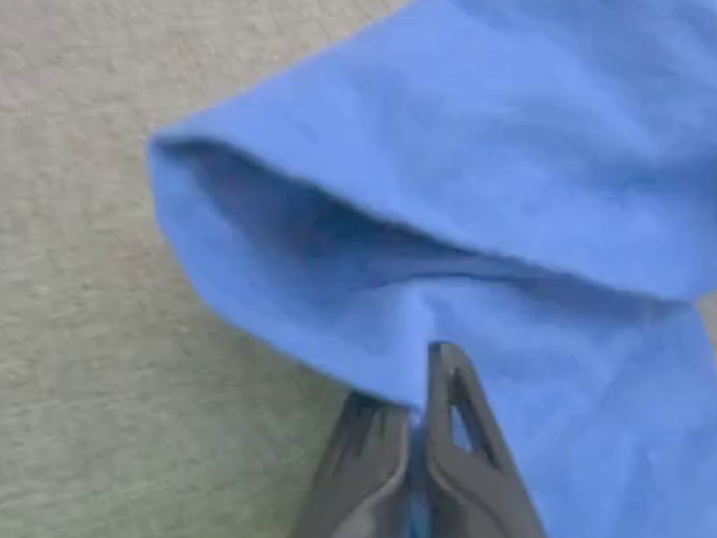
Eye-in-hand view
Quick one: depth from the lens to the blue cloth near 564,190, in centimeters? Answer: Around 12 cm.
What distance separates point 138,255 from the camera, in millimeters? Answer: 133 mm from the camera.
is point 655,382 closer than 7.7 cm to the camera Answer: no
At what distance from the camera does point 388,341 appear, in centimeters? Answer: Roughly 10 cm.
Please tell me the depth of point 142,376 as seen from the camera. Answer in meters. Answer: Around 0.12 m.
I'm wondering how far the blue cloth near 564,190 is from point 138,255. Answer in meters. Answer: Looks like 0.08 m.
